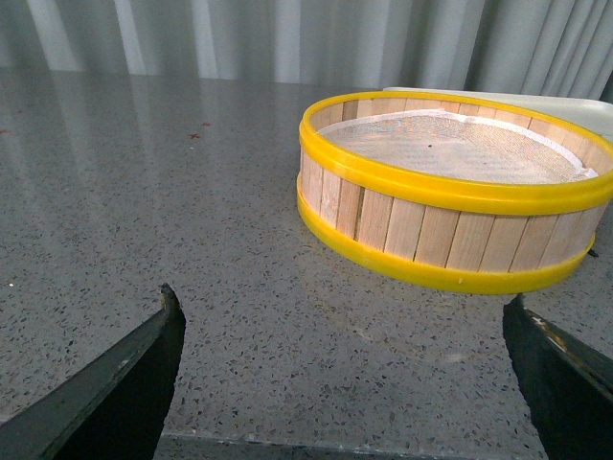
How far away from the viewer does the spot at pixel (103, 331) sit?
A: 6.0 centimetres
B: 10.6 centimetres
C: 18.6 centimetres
C

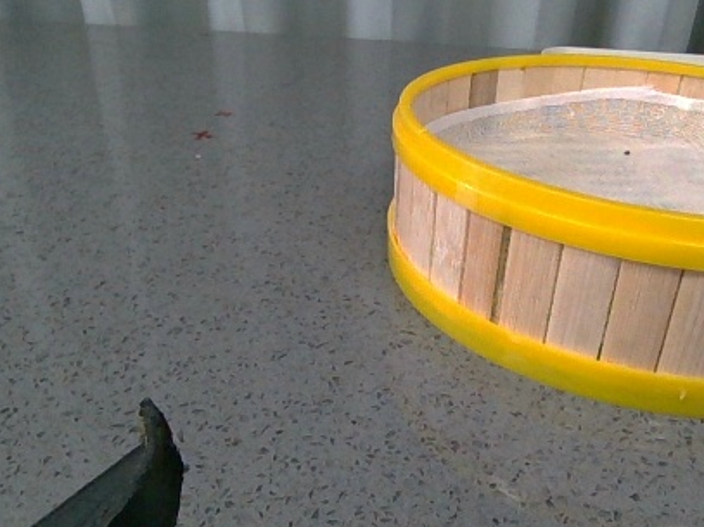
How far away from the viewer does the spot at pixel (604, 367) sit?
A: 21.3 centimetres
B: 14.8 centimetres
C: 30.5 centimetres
A

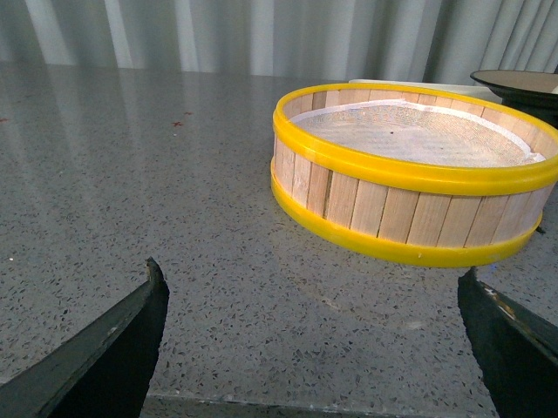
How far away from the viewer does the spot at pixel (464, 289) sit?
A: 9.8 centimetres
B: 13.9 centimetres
A

